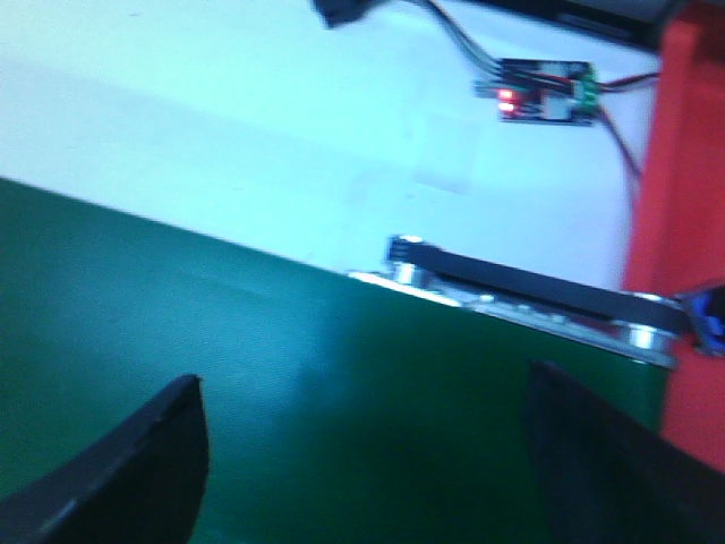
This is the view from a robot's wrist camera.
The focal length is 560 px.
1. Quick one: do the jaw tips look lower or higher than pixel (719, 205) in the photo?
lower
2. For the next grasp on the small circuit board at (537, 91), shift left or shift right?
right
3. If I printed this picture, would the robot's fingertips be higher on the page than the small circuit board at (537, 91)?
no
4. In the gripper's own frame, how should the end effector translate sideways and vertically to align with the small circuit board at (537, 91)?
right 0.089 m and up 0.050 m
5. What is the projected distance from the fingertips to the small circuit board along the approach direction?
0.211 m
